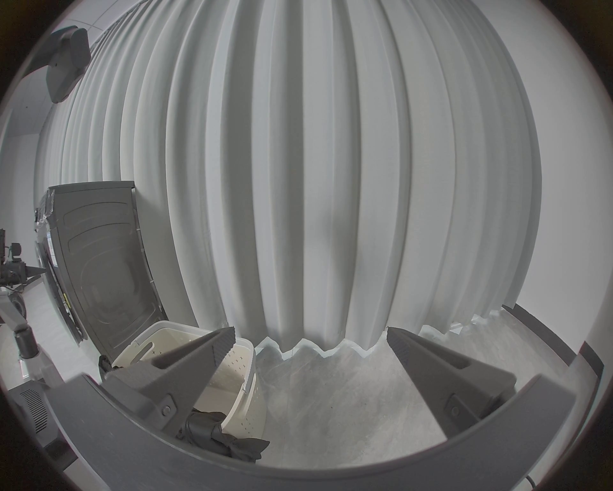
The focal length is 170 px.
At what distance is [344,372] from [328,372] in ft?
0.230

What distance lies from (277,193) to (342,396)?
2.581ft

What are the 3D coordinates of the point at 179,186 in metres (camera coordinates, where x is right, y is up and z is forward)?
(-0.482, 0.223, 0.518)

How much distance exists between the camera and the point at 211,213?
59.6 centimetres

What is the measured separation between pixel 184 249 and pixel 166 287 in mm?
278

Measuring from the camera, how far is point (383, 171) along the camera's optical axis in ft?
1.654

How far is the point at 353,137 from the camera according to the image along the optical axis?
483mm

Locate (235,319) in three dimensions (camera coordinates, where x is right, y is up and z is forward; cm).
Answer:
(-32.4, -33.4, 68.0)

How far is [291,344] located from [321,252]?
47.7cm

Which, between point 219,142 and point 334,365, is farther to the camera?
point 334,365

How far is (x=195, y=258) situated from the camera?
0.615 meters

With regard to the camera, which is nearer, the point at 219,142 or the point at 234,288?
the point at 219,142

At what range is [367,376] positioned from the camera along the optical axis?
1.878ft

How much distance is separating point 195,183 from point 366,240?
2.298 ft

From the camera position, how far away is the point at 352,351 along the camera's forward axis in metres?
0.714

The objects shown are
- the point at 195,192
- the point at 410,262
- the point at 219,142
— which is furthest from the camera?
the point at 410,262

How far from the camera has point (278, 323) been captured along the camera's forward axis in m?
0.653

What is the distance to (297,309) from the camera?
2.242 ft

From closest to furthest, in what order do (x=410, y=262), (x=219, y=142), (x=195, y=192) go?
(x=219, y=142)
(x=195, y=192)
(x=410, y=262)

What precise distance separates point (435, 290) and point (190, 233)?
1.091 m

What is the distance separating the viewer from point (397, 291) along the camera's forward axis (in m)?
0.695

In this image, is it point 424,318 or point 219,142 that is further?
point 424,318

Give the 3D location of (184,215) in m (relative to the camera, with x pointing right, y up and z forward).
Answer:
(-0.477, 0.117, 0.554)
